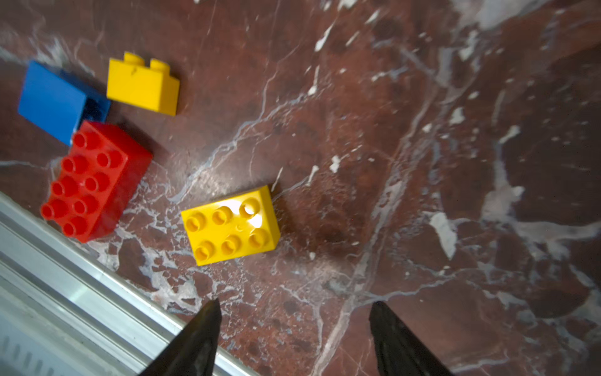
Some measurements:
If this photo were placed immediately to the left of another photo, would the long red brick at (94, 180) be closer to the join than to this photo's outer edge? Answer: No.
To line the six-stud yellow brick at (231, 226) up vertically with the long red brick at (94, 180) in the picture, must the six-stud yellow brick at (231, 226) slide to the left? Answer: Yes.
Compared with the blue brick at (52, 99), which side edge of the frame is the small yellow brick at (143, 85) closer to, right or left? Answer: Right.
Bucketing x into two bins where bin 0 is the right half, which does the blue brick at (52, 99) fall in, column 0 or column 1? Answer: Column 1.
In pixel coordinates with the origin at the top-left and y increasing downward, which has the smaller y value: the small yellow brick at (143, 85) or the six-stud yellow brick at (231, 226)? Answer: The small yellow brick.
